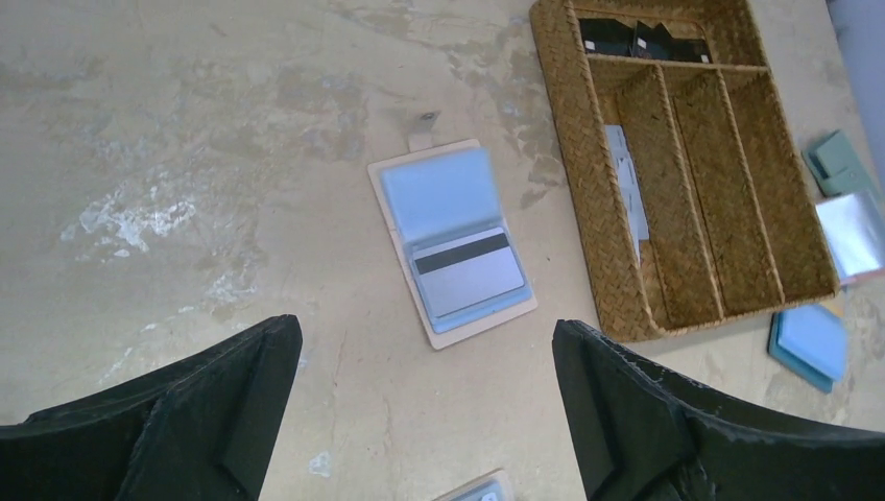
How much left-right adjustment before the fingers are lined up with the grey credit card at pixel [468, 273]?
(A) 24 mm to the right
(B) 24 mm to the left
A
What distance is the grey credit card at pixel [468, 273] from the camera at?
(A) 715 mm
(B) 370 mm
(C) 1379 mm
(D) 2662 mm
B
